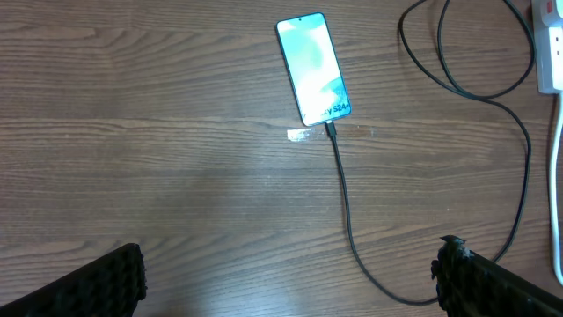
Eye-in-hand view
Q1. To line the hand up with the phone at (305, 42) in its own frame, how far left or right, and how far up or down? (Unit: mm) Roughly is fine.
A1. right 34 / up 41

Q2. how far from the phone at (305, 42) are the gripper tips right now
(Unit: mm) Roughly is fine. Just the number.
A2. 379

